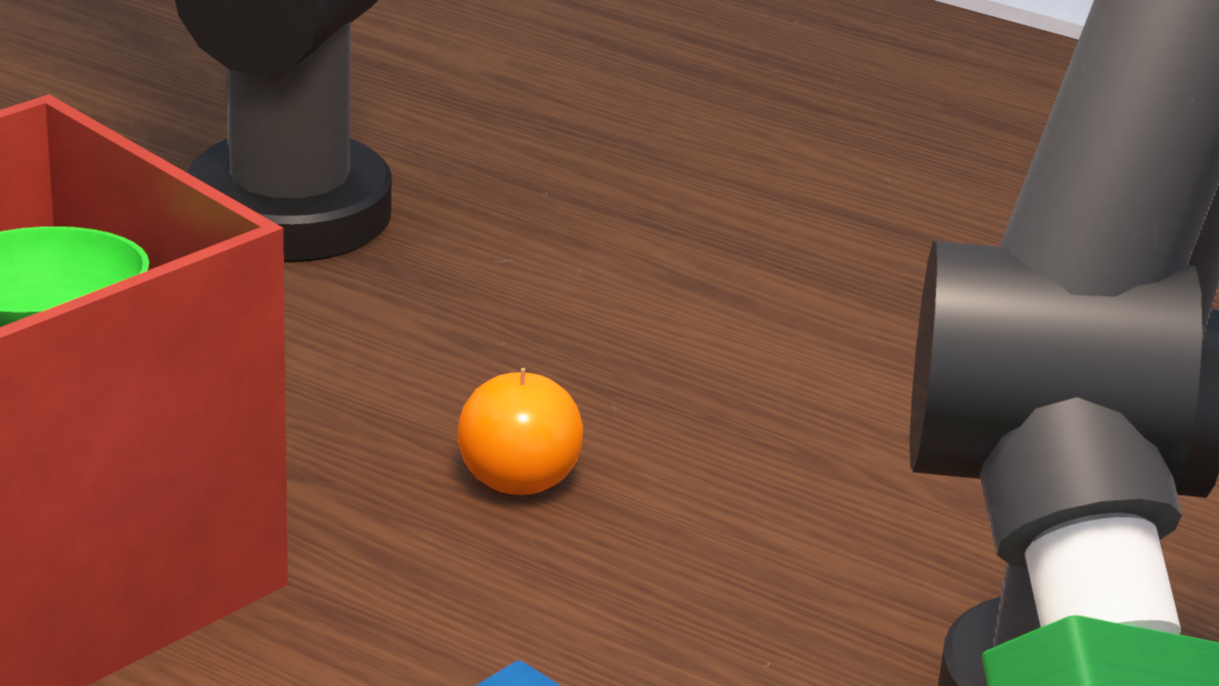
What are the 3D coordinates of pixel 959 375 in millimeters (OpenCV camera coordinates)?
(130, 12, 935)

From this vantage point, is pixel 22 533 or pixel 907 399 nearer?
pixel 22 533

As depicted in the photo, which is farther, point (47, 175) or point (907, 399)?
point (907, 399)

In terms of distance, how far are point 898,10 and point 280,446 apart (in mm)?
945

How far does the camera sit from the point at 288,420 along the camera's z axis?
1.51m

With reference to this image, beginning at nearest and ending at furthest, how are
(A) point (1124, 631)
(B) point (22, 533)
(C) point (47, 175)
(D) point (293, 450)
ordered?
(A) point (1124, 631) < (B) point (22, 533) < (C) point (47, 175) < (D) point (293, 450)

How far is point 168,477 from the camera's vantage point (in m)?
1.27

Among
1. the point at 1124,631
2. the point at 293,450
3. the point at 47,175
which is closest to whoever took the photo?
the point at 1124,631

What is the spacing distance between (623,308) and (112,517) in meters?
0.48

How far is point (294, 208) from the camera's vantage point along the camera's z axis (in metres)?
1.67

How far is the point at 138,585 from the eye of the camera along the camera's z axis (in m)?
1.28

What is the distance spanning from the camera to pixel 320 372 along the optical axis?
1559 mm

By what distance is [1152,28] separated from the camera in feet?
3.09

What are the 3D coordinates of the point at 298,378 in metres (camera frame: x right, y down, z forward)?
(-0.192, 0.022, 1.551)

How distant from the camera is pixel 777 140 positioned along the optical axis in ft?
6.15

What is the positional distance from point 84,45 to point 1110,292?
119.3 cm

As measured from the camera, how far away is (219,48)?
1.62 metres

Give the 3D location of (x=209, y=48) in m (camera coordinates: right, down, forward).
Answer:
(-0.258, -0.190, 1.620)

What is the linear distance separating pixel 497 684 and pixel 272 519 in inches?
5.94

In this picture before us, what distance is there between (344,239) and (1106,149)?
819 millimetres

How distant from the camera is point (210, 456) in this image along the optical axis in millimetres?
1284

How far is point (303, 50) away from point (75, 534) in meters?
0.46
